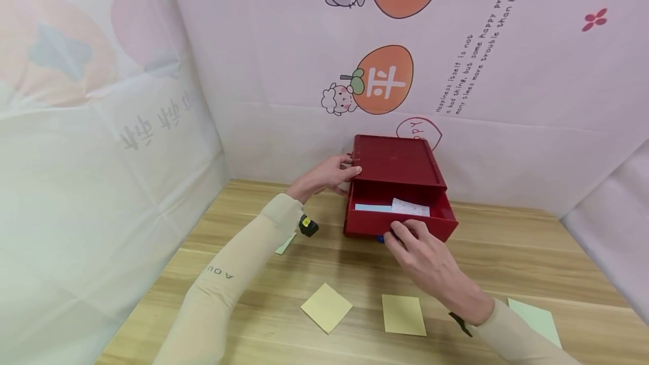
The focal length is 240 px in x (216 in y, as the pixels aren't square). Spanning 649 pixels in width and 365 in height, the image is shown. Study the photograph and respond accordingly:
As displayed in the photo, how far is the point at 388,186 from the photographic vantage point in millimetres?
488

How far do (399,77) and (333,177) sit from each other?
0.957 feet

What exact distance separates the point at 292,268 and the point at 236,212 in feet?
0.829

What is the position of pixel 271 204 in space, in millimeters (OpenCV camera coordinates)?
(-78, 42, 403)

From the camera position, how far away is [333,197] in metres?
0.770

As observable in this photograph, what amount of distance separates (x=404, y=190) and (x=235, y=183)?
0.545 meters

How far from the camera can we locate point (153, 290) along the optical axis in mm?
512

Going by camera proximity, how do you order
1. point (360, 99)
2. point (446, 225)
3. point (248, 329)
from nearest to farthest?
point (446, 225) → point (248, 329) → point (360, 99)

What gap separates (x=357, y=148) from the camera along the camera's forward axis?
580mm

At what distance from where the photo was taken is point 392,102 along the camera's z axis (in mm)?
555

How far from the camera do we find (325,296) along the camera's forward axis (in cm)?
50.3

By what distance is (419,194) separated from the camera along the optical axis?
49.6 cm

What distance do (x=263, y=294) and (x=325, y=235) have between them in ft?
0.695

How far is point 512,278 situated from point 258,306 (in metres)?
0.555

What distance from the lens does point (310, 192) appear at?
16.87 inches

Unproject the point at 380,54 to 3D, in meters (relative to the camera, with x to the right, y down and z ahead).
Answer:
(0.125, -0.285, 0.486)

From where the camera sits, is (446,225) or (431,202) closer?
(446,225)

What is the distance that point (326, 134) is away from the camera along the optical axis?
2.107ft

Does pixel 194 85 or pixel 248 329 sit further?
pixel 194 85

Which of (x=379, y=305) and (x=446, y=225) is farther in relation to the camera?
(x=379, y=305)

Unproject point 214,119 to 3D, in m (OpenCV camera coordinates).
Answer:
(-0.280, -0.188, 0.652)

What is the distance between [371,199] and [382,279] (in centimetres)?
20.4

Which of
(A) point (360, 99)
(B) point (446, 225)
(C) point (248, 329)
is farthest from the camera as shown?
(A) point (360, 99)
